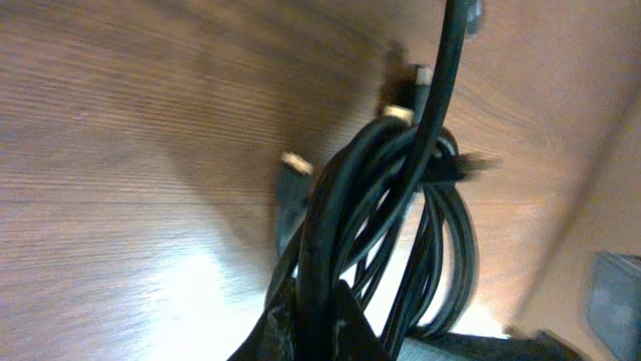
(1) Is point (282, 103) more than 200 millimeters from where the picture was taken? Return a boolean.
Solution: false
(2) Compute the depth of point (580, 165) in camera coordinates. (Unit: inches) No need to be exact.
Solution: 22 inches
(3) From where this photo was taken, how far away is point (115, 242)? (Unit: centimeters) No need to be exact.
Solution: 13 centimeters
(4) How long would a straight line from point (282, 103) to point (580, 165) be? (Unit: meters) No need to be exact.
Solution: 0.62 meters
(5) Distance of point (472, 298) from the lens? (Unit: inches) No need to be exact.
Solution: 18 inches
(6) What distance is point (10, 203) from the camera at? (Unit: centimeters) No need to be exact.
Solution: 10 centimeters
